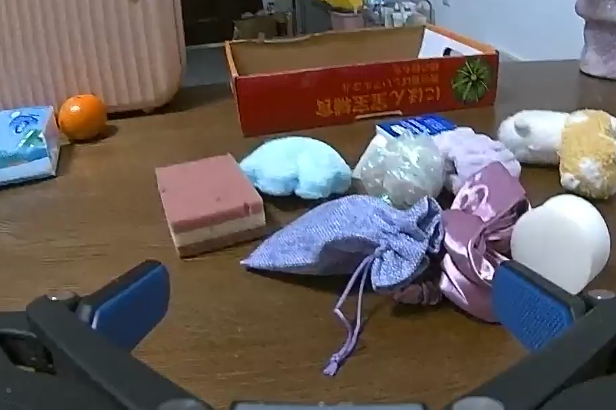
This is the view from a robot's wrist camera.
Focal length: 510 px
Operator: Quick check: is the pink sponge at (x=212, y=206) less than 0.1 meters wide? Format: JSON
Robot: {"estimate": true}
Operator: What should the robot do to move the red cardboard box at (x=336, y=77) to where the pink suitcase at (x=80, y=13) is? Give the distances along the camera's left/right, up/down and forward/back. (in meters) Positive means right and down and forward. Format: JSON
Robot: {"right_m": -0.333, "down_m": -0.096, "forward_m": 0.023}
Operator: To drag the pink suitcase at (x=80, y=13) across to the pink sponge, does it go up or down in the image? Format: JSON
Robot: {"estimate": "down"}
